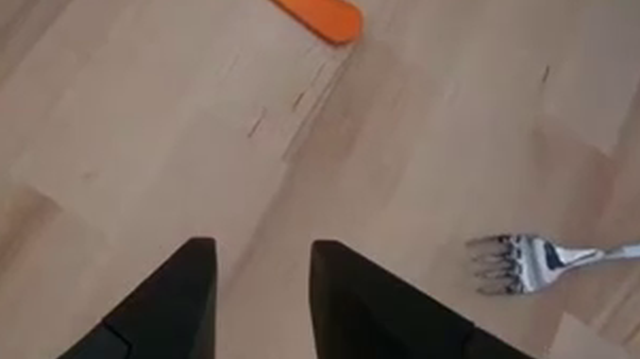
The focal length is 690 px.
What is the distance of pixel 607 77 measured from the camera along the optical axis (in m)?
0.36

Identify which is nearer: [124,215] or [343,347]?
[343,347]

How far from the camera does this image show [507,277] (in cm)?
31.8

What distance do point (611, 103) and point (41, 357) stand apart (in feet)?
0.95

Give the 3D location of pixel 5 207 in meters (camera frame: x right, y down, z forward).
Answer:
(-0.117, 0.011, 0.242)

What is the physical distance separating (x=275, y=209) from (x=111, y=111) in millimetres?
77

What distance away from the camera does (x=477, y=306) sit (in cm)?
31.0

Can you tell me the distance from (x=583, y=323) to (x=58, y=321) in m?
0.23

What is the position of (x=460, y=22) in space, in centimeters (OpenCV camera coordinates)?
(6.5, -7.4, 33.6)

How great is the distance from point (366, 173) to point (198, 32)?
0.09 meters

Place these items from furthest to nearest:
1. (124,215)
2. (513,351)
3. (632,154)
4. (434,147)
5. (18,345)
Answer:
(632,154) > (434,147) > (124,215) > (18,345) > (513,351)

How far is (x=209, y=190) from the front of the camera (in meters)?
0.27

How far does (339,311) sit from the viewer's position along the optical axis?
9.0cm

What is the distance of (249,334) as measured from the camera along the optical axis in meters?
0.27

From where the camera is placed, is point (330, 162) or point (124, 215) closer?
point (124, 215)

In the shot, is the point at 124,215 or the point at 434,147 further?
the point at 434,147

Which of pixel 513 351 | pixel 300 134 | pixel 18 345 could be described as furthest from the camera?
pixel 300 134

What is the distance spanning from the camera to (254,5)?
297mm

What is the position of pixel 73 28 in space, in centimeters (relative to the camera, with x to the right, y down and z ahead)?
(-9.9, -6.1, 26.5)

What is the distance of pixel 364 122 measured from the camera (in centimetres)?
30.7

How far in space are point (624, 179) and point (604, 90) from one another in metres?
0.04

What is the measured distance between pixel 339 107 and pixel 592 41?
14.5 centimetres

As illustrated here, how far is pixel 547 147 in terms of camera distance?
1.116ft
